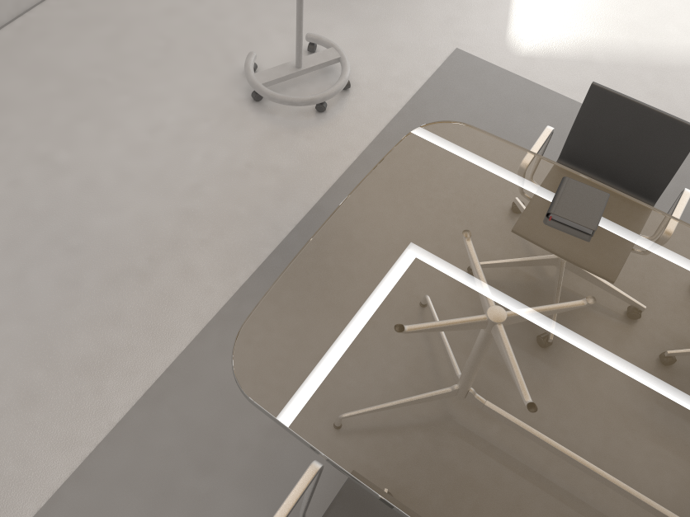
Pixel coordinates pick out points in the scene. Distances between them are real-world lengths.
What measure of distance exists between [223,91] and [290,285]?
1834 mm

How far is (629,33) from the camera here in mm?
4210

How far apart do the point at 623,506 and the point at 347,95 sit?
248cm

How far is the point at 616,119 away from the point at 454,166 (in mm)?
699

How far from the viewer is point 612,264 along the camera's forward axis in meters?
2.36

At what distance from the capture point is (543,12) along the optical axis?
4.27 m

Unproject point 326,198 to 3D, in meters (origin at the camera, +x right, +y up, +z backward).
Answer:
(-0.09, 0.28, -3.37)

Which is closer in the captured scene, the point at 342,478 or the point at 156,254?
the point at 342,478

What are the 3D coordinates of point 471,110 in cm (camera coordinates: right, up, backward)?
(65, 76, -376)

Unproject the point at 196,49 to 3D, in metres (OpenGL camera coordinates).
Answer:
(-0.81, 1.13, -3.91)

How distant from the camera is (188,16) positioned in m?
4.07

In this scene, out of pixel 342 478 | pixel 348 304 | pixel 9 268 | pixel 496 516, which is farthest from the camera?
pixel 9 268

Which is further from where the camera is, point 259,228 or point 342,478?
point 259,228

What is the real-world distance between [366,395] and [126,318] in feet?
4.31

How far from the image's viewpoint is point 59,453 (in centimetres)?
262

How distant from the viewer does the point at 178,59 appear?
3857 mm

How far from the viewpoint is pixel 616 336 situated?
7.26ft

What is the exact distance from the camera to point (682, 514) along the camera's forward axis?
192 centimetres

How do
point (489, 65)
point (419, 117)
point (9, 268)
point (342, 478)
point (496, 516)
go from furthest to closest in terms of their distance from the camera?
point (489, 65) > point (419, 117) > point (9, 268) > point (342, 478) > point (496, 516)

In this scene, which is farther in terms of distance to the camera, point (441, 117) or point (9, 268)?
point (441, 117)

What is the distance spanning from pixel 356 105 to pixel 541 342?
1.94 m

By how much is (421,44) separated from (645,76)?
1223 millimetres

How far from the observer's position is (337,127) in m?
3.64
